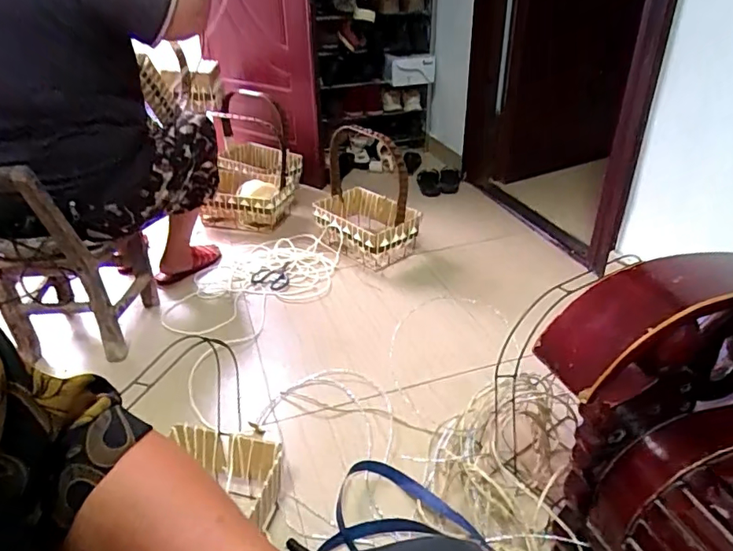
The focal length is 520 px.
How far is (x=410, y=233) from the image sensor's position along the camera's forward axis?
171.0 cm

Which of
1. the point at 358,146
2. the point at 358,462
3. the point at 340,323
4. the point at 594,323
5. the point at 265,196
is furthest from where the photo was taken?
the point at 358,146

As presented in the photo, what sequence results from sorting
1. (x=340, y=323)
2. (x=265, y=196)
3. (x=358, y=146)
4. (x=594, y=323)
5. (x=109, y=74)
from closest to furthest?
(x=594, y=323), (x=109, y=74), (x=340, y=323), (x=265, y=196), (x=358, y=146)

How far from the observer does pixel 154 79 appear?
1483 mm

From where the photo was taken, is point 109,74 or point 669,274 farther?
point 109,74

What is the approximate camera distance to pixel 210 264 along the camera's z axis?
5.802 feet

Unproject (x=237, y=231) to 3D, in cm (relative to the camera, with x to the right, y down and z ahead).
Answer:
(-49.4, -17.1, 200.3)

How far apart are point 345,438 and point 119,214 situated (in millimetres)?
764

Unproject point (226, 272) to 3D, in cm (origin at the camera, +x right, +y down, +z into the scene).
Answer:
(-47.5, -0.9, 176.6)

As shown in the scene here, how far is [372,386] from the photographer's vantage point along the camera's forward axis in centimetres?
127.3

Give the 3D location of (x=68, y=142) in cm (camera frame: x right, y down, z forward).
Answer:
(-68.5, -30.7, 120.0)

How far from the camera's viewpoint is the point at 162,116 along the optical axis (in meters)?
1.54

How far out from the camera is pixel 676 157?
4.991 ft

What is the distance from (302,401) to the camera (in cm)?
123.8

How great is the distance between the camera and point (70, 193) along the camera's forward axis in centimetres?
119.8

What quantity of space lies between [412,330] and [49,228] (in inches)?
34.42

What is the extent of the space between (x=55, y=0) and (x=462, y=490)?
1286 mm

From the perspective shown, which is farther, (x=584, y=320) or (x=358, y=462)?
(x=358, y=462)

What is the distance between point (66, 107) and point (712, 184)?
1744mm

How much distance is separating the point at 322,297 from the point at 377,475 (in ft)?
2.19

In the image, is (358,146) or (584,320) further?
(358,146)

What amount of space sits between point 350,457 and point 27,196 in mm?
865

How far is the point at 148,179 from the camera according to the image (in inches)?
51.99
